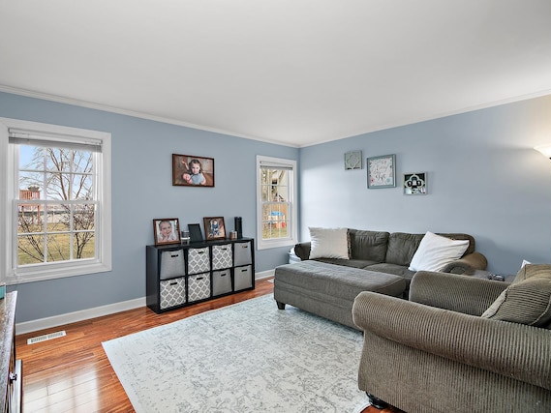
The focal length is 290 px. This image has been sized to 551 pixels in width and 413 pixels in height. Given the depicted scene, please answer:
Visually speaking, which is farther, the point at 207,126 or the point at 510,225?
the point at 207,126

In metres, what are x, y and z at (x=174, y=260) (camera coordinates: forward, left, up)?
(3.45, 1.20, -0.64)

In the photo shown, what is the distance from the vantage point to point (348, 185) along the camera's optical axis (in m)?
4.77

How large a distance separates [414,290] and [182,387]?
1798mm

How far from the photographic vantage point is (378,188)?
4.40 metres

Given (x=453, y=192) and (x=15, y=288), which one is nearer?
(x=15, y=288)

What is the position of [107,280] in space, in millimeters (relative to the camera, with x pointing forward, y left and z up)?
(3265, 1918, -848)

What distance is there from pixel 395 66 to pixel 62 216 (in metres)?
3.58

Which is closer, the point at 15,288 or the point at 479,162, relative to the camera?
the point at 15,288

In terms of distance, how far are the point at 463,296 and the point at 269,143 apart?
3.67 meters

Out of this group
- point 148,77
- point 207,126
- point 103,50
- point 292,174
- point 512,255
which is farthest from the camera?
point 292,174

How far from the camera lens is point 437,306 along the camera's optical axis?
214cm

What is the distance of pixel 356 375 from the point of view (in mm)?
2136

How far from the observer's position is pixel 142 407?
5.77ft

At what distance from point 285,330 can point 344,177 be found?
2.77 m

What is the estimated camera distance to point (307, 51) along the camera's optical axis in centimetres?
218

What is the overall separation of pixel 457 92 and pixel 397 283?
202cm

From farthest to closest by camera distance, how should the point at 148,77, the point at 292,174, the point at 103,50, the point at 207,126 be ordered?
the point at 292,174
the point at 207,126
the point at 148,77
the point at 103,50

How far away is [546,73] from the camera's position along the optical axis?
106 inches

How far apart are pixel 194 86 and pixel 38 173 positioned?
6.16 feet

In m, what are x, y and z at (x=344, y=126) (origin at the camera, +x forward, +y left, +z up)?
(4.29, -0.98, 1.16)

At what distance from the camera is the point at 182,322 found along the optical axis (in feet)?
9.96

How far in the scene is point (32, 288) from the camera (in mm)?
2810
